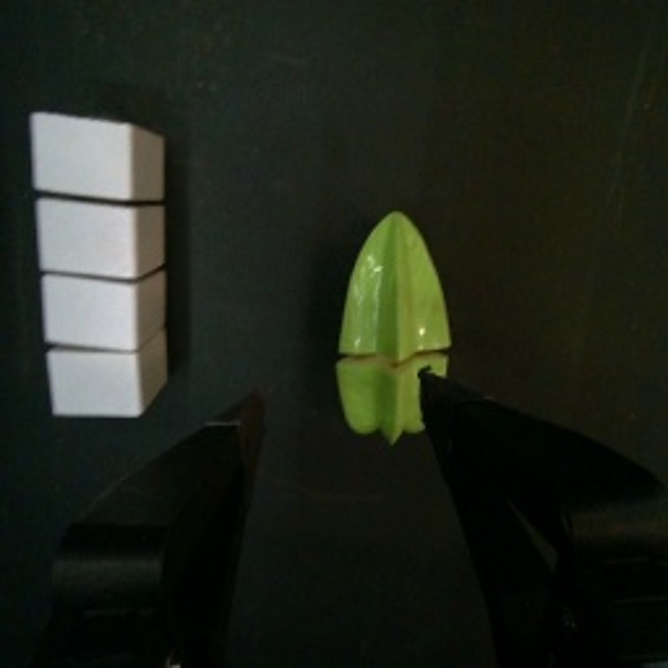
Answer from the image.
the surface at (455, 186) further from lens than the surface at (97, 356)
yes
distance camera the surface at (491, 257)
Answer in centimeters. Number only.
22.6
Need depth of the surface at (554, 61) from the camera. Answer in centimeters. Number only.
20.9
How much deeper does the surface at (426, 640) sit in the image than the surface at (186, 327) (centimeters)? Number only.
4.8
